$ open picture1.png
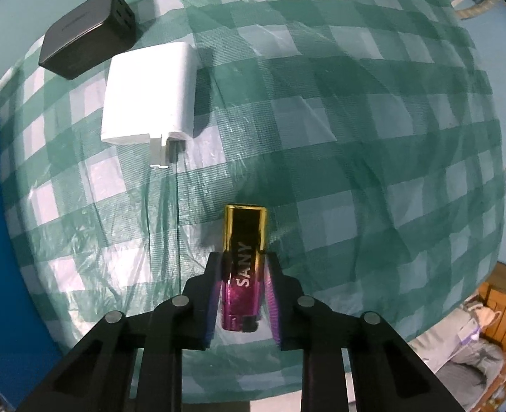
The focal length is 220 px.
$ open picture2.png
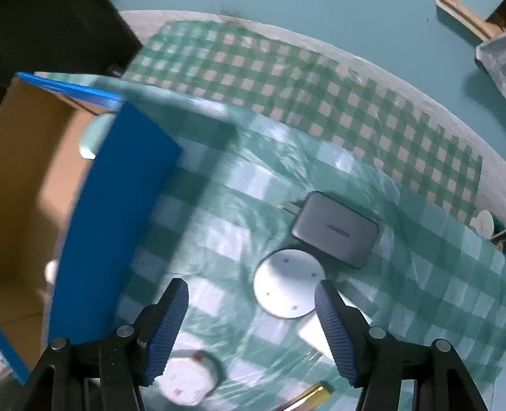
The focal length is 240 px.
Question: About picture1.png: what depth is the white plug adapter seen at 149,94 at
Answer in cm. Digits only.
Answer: 9

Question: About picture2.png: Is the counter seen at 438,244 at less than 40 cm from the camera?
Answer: yes

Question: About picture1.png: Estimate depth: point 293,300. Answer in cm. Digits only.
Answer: 8

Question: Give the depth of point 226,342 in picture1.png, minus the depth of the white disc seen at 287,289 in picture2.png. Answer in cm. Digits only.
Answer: -4

